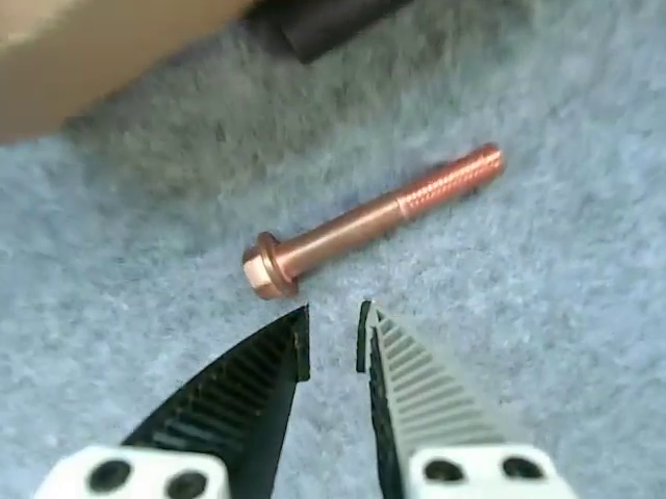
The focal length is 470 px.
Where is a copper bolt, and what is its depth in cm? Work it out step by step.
Location: (363, 224)
Endpoints: (248, 281), (474, 149)
Size in pixels = sqrt((474 - 248)**2 + (281 - 149)**2) = 262 px
Actual size ~ 7.1 cm
Distance from the camera = focal length * actual size / size in pixels = 470 * 7.1 / 262 = 12.7 cm
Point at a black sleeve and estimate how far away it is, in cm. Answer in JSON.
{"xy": [323, 21], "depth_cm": 10.4}
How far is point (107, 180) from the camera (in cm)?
13.3
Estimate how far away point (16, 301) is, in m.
0.148
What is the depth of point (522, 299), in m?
0.142
